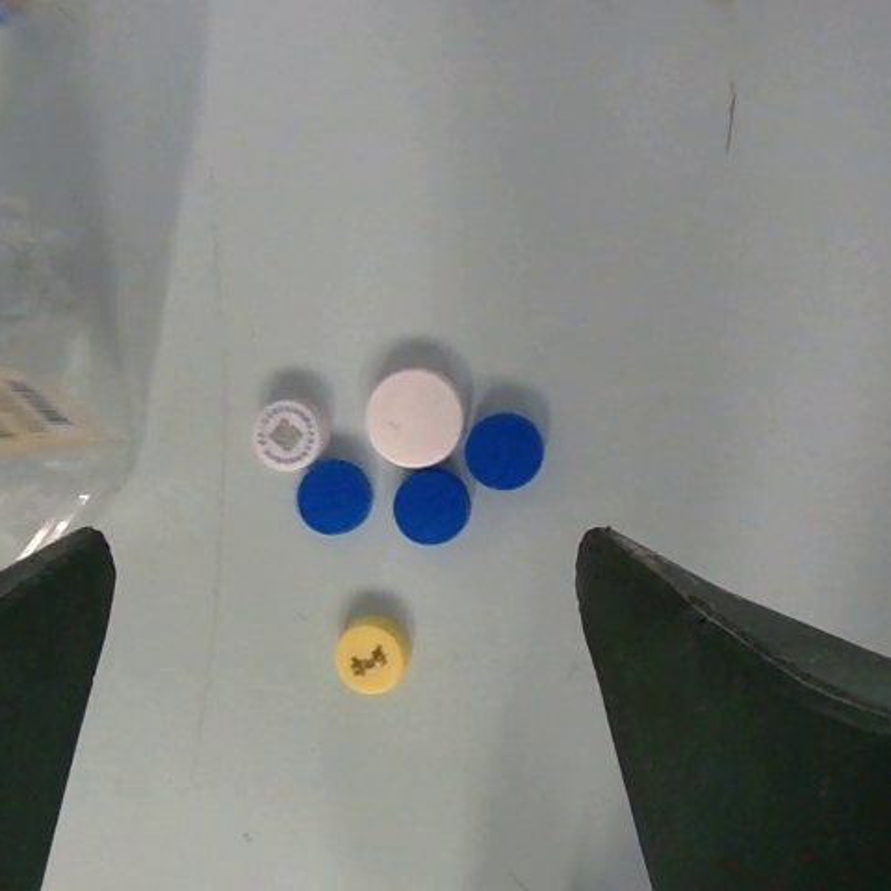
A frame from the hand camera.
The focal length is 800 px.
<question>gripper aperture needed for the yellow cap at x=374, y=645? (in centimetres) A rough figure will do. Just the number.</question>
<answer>3</answer>
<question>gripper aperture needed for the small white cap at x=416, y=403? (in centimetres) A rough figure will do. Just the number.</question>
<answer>4</answer>
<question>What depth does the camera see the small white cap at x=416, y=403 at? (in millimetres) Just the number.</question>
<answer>315</answer>
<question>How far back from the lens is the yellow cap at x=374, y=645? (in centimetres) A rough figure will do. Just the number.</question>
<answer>32</answer>
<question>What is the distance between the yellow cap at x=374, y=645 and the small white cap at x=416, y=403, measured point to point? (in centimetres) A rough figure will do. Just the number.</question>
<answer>10</answer>
